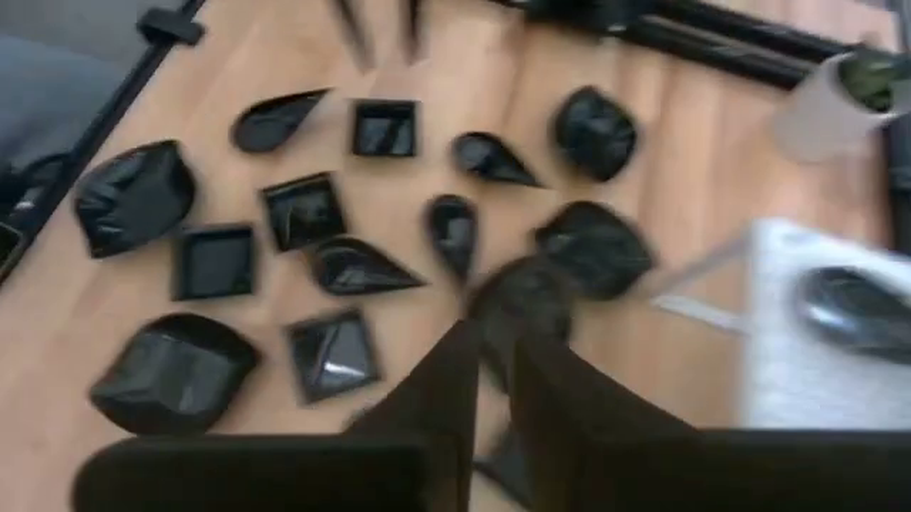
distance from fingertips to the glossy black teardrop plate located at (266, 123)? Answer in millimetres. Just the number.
372

